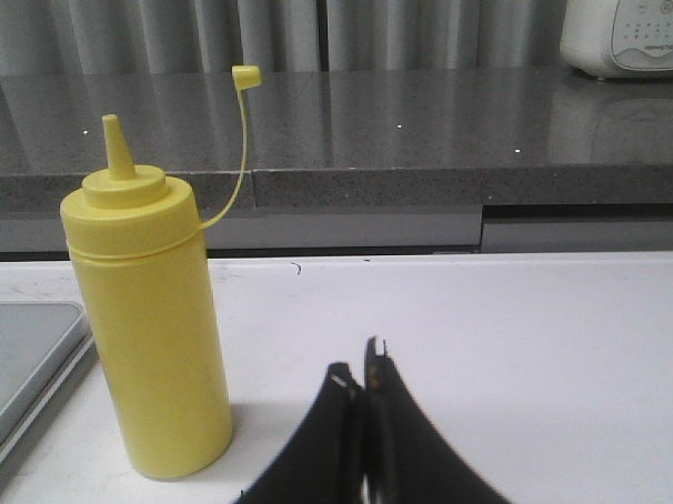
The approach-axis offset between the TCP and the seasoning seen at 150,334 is 14.0 cm.
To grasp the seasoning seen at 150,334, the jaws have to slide left.
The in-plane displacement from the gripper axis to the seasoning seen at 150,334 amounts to 10.3 cm left and 6.1 cm down.
